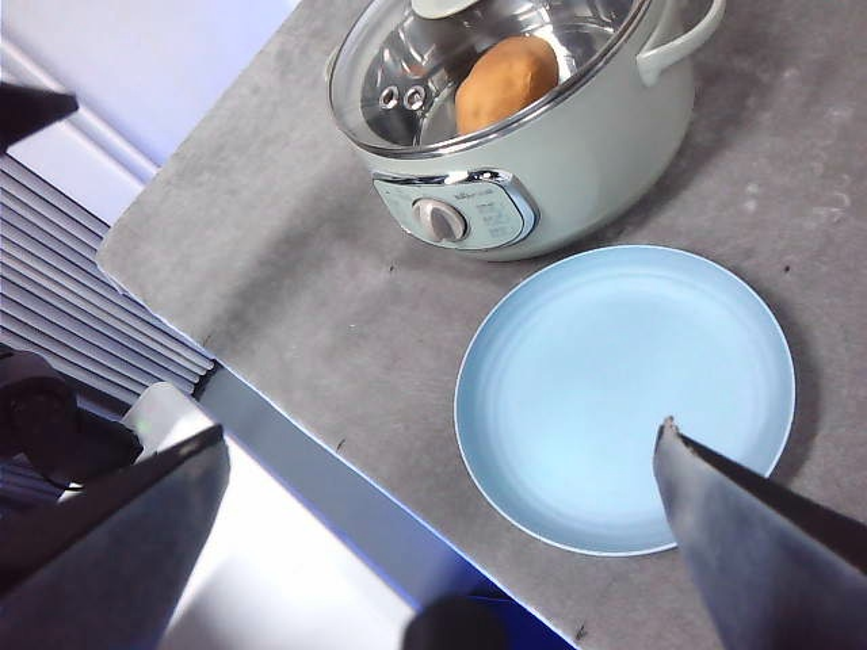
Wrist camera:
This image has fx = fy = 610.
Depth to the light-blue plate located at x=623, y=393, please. 15.0 inches, roughly.
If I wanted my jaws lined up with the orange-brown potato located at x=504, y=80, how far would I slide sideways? 1.7 inches to the right.
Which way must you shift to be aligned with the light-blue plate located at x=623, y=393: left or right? The light-blue plate located at x=623, y=393? right.
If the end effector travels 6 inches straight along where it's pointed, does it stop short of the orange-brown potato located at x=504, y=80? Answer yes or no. Yes
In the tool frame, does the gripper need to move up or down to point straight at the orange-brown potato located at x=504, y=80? Move up.
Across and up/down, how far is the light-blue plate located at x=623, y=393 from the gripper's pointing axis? Shift 4.4 inches to the right and 4.2 inches down.
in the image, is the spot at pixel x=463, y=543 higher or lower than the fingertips In the image, the spot at pixel x=463, y=543 appears lower than the fingertips.
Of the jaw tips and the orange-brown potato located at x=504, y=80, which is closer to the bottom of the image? The jaw tips are closer to the bottom edge than the orange-brown potato located at x=504, y=80.
